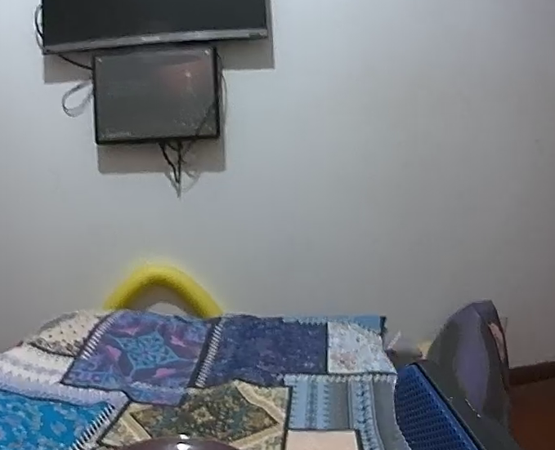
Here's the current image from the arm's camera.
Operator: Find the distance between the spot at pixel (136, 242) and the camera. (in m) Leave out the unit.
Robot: 1.618
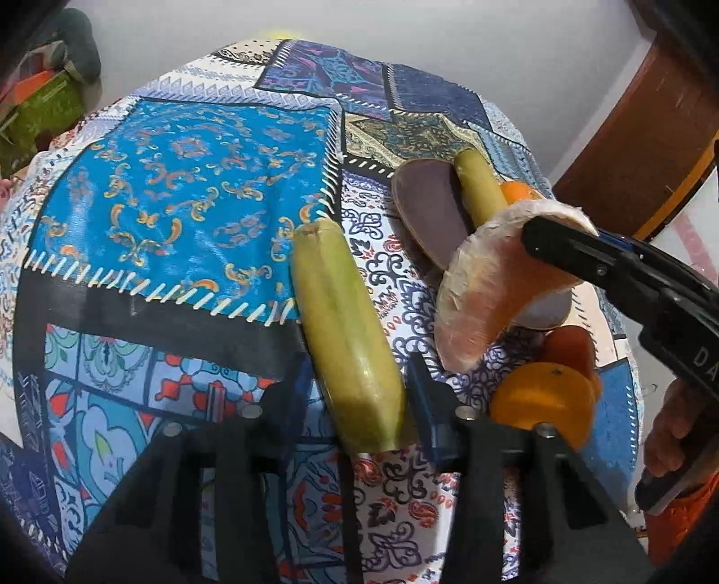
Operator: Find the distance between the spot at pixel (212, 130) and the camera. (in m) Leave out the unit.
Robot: 0.188
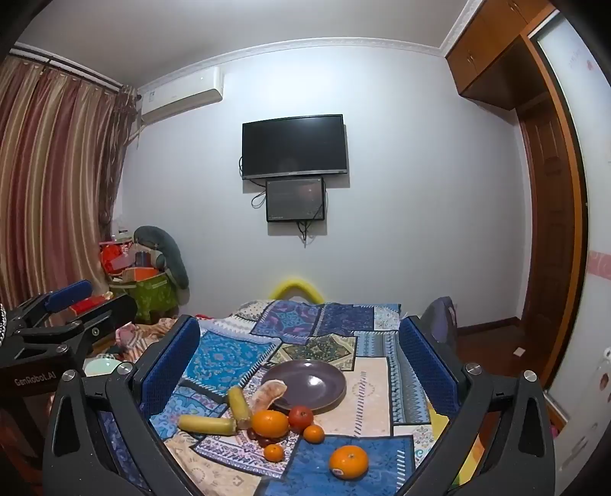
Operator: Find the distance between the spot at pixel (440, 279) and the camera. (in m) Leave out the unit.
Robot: 1.544
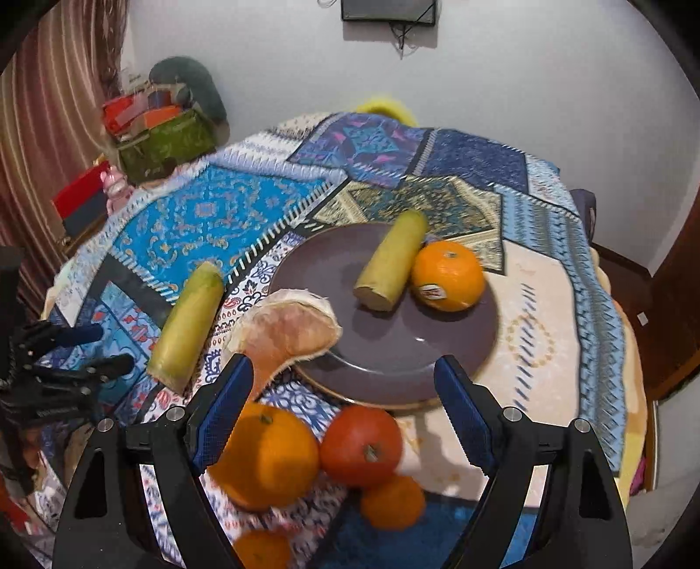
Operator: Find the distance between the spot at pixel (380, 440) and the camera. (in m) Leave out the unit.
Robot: 0.121
